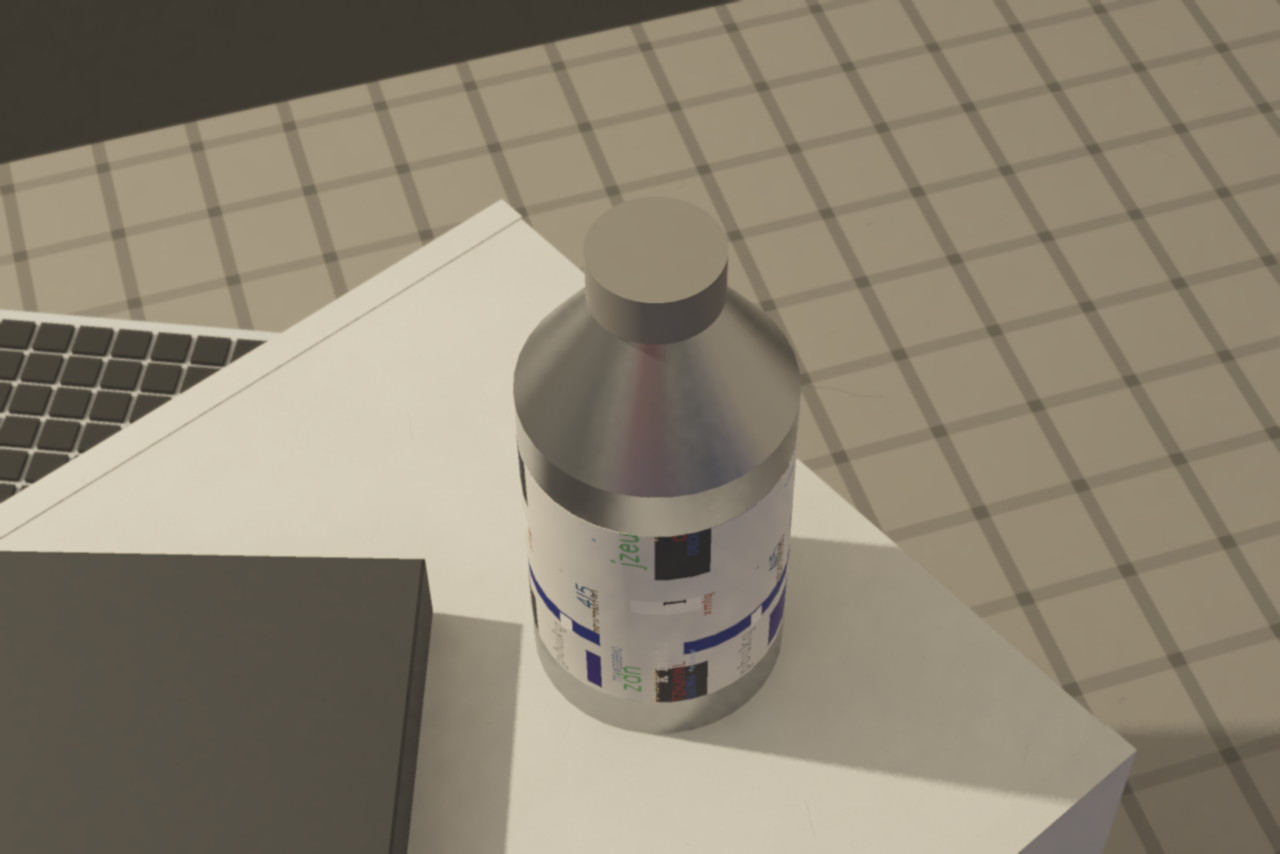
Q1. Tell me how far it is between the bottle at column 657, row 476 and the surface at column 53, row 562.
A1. 6.8 inches.

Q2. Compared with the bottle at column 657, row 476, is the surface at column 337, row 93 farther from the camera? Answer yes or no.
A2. Yes.

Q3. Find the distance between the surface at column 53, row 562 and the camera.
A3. 21.5 inches.

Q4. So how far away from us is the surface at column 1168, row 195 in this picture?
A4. 43.4 inches.

